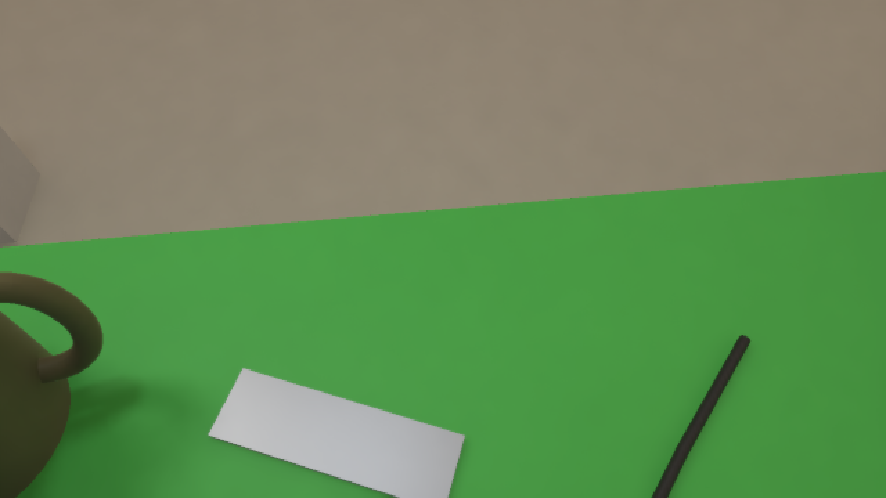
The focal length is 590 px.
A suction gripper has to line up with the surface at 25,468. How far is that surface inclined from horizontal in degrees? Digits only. 88
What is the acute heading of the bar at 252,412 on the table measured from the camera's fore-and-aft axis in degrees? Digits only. 74
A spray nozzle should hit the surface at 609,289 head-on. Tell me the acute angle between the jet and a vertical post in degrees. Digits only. 0
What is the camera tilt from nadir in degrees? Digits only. 34
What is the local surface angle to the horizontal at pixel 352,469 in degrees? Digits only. 0
